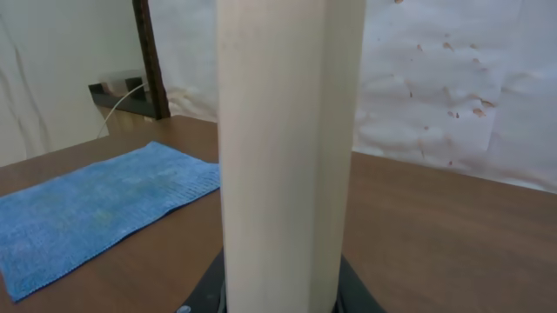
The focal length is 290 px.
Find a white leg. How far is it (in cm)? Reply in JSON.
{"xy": [289, 44], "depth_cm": 4.8}
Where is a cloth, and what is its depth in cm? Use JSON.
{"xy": [66, 217], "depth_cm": 40.8}
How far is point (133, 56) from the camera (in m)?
1.658
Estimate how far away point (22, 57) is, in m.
1.295
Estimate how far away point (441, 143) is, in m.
0.434
